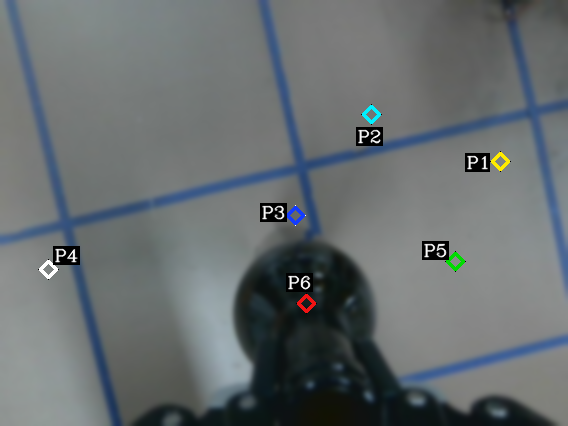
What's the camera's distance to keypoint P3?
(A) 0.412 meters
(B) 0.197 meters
(A) 0.412 meters
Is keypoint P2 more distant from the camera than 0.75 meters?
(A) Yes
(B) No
(B) No
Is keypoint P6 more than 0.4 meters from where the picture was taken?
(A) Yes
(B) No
(B) No
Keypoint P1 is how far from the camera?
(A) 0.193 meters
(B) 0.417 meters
(B) 0.417 meters
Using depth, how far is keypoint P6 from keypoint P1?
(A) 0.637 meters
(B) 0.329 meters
(B) 0.329 meters
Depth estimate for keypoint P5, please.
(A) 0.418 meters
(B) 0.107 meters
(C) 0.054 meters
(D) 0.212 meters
(A) 0.418 meters
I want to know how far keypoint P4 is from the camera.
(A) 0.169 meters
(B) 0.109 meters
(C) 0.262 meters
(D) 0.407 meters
(D) 0.407 meters
